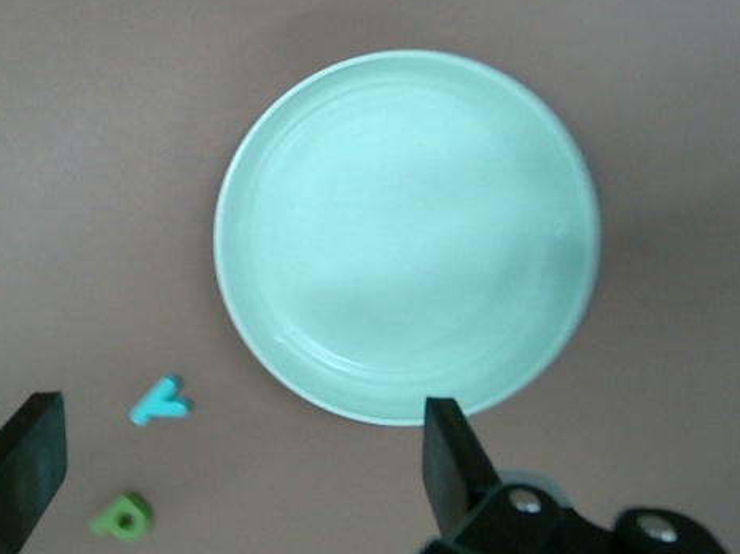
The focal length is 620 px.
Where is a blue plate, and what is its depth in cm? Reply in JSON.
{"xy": [408, 207], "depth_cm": 33.9}
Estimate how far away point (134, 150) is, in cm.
35.3
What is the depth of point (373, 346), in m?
0.35
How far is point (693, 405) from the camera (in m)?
0.34
